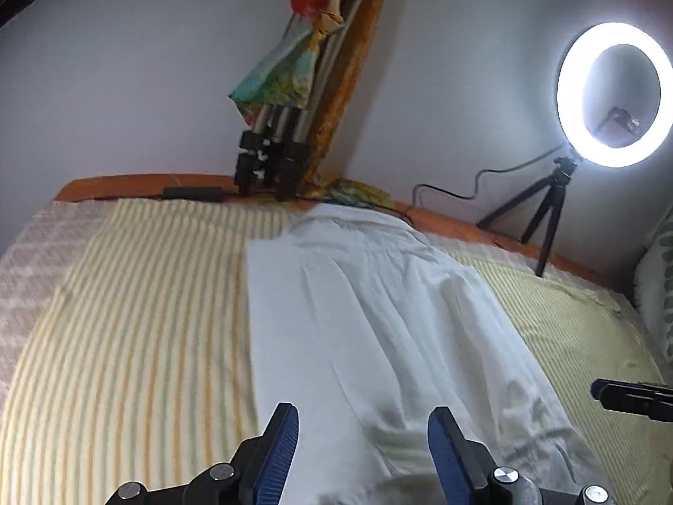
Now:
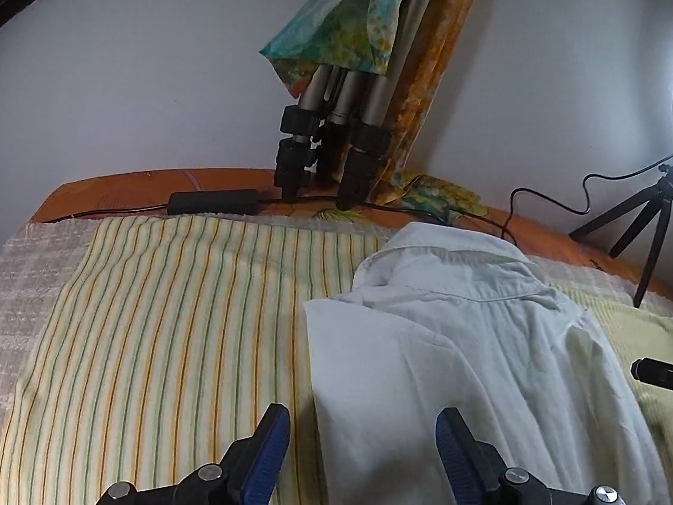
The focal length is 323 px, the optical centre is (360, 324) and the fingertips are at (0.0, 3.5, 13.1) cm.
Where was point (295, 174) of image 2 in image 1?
[248, 176]
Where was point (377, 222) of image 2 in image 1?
[302, 208]
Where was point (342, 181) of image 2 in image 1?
[280, 181]
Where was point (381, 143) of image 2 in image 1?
[304, 154]
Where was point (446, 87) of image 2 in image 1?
[355, 111]
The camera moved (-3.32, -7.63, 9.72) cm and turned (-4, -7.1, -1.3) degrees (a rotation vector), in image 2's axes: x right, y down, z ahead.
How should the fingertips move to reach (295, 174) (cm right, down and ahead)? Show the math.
Same point in image 1: (248, 176)
Lens distortion: too large to triangulate
Depth by eye ≈ 22.2 cm
Right of the camera ≈ -5.0 cm
Down from the camera ≈ -11.3 cm
From the fingertips = (right, down, depth) - fingertips = (-5.0, -11.3, 22.2) - (0.0, 3.5, 13.1) = (-5.0, -14.8, 9.1) cm
If I closed now, would that point be between the fingertips? no
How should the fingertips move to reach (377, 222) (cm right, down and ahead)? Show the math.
Same point in image 1: (302, 208)
Lens distortion: too large to triangulate
Depth by eye ≈ 24.3 cm
Right of the camera ≈ 1.3 cm
Down from the camera ≈ -7.9 cm
From the fingertips = (right, down, depth) - fingertips = (1.3, -7.9, 24.3) - (0.0, 3.5, 13.1) = (1.3, -11.4, 11.2) cm
If I closed now, would that point be between the fingertips? no
